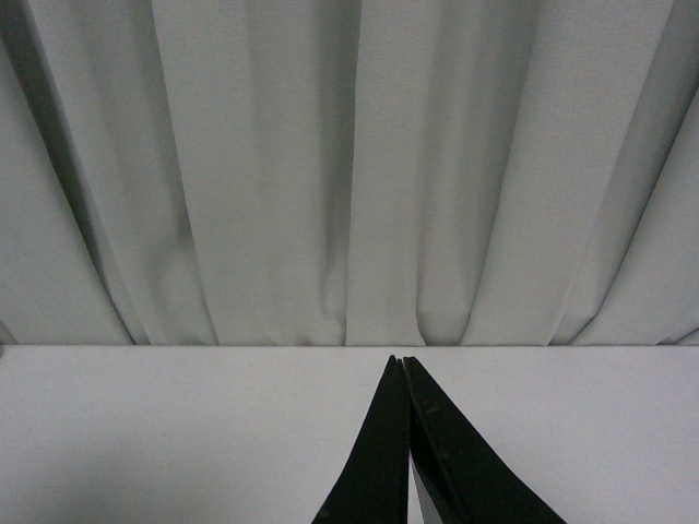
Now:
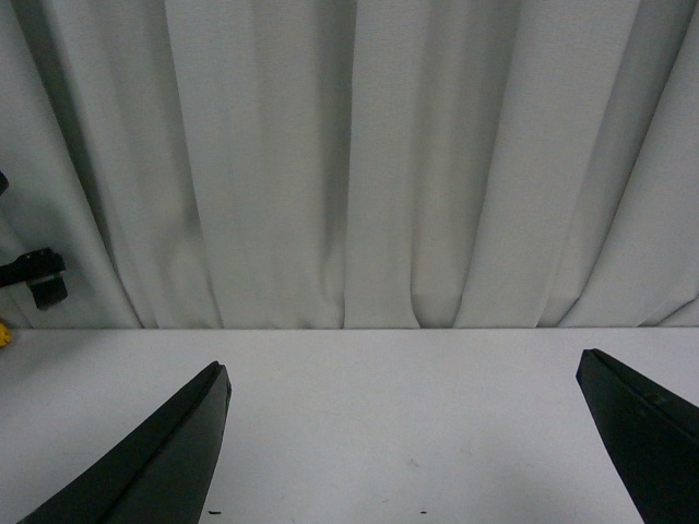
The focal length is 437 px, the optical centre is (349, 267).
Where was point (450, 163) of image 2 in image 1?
[460, 174]
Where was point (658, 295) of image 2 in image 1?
[679, 313]
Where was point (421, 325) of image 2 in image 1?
[426, 343]
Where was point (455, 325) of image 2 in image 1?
[463, 343]
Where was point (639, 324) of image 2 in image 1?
[657, 343]
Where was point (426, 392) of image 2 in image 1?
hidden
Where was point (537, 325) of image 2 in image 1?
[550, 343]
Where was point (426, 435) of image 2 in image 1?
hidden
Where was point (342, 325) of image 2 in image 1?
[343, 343]
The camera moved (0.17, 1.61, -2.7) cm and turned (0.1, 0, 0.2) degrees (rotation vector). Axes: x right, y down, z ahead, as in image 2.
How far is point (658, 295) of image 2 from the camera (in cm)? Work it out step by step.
Match in image 1: (679, 313)
Lens distortion: small
With the camera's turn undone = (679, 313) rotated by (-0.1, 0, -0.2) degrees = (679, 313)
Disparity in x = 679 - 658 = 21 px
Pixels from centre = 679 - 349 = 330 px
Depth = (focal length * move right - pixels from centre * move ahead) / disparity = (437 * 0.17 - 330 * (-2.7)) / 21 = (74.29 - (-891)) / 21 = 965.29 / 21 = 46.0 cm
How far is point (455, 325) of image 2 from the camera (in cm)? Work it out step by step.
Match in image 1: (463, 343)
Lens distortion: small
With the camera's turn undone = (463, 343) rotated by (-0.1, 0, -0.2) degrees = (463, 343)
Disparity in y = 343 - 325 = 18 px
Pixels from centre = 343 - 267 = 76 px
Depth = (focal length * move down - pixels from centre * move ahead) / disparity = (437 * 1.61 - 76 * (-2.7)) / 18 = (703.57 - (-205.2)) / 18 = 908.77 / 18 = 50.5 cm
